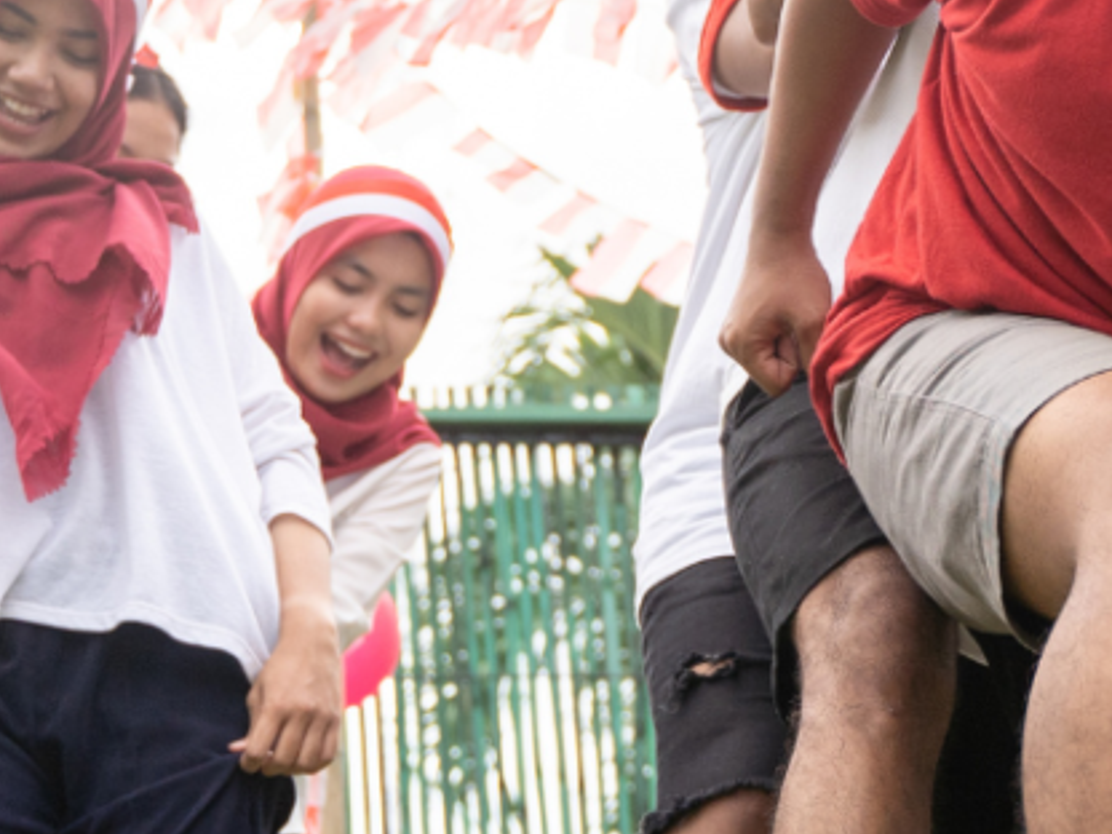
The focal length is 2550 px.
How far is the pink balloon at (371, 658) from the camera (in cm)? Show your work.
Endpoints: (382, 594), (350, 708)
Actual size ≈ 20.9 cm
Size in the image = √((382 − 350)² + (708 − 594)²) = 118 px
Depth = focal length × actual size ÷ size in the image = 2550 × 20.9 ÷ 118 = 451.7 cm
